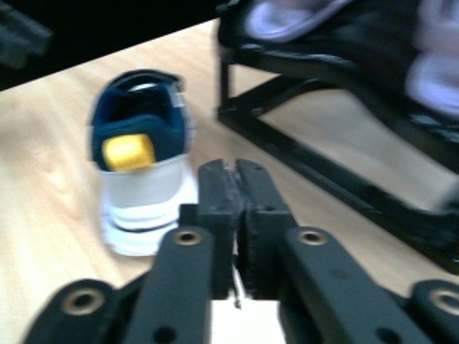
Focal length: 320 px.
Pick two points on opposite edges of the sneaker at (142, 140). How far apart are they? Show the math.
Real size ≈ 14.6 cm
Opposite edges: (139, 70), (148, 254)
Size in the image = sqrt((148 - 139)^2 + (254 - 70)^2) = 184 px
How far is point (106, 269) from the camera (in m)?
0.241
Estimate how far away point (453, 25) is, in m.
0.158
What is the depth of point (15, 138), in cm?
37.1
